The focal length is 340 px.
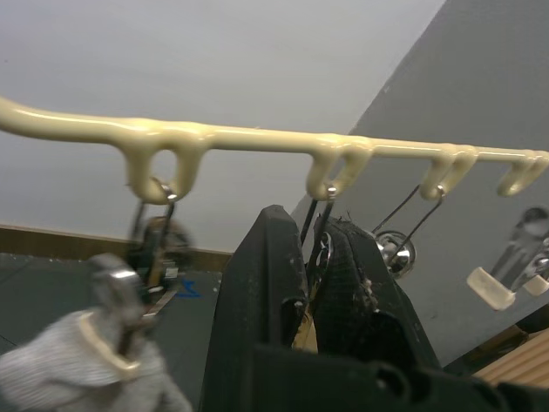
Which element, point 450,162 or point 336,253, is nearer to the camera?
point 336,253

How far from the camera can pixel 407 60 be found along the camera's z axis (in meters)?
0.85

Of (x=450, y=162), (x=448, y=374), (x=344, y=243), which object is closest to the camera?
(x=448, y=374)

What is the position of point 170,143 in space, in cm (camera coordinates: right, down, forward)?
(-2.5, -1.5, 8.2)

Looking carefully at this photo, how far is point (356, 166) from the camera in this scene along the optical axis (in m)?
0.10

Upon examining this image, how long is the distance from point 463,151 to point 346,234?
0.06m

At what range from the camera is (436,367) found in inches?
2.34

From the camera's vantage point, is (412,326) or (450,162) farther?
(450,162)

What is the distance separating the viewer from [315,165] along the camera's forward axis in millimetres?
96

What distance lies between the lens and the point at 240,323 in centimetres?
6.1

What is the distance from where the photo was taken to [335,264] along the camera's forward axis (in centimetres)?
8.0

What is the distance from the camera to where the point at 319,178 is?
0.10 metres

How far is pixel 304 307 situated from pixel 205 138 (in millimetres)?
46

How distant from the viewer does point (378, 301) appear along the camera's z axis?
0.07 metres

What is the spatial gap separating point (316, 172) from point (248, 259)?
0.118 feet

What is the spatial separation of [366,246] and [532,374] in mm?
489

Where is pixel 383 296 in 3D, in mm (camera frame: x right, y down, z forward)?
(21, 18, 67)
